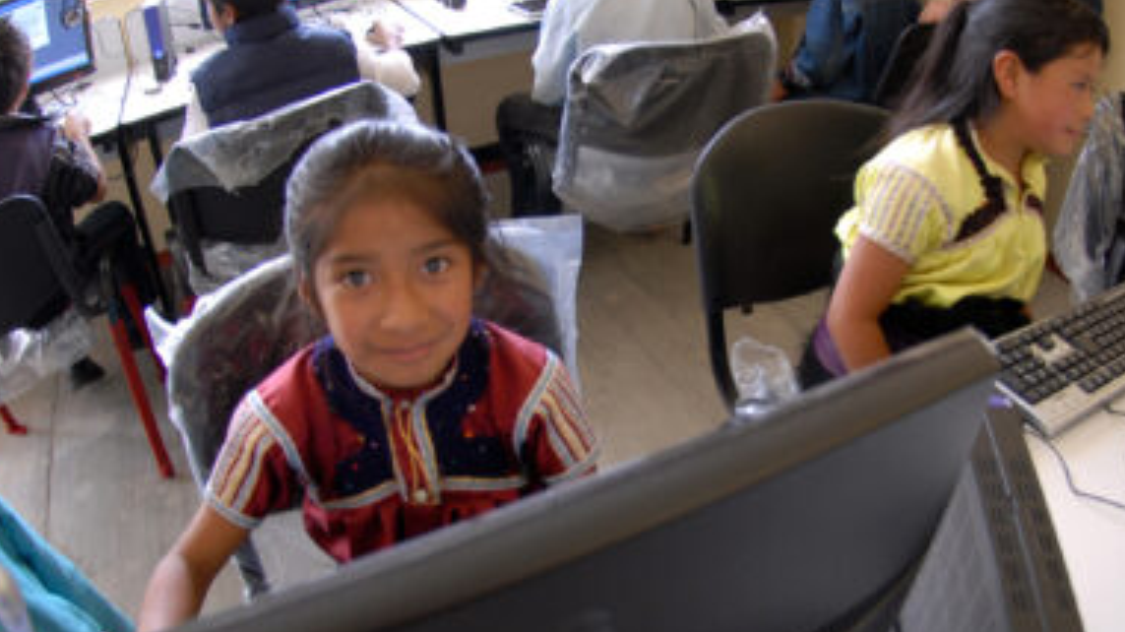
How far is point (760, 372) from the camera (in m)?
1.884
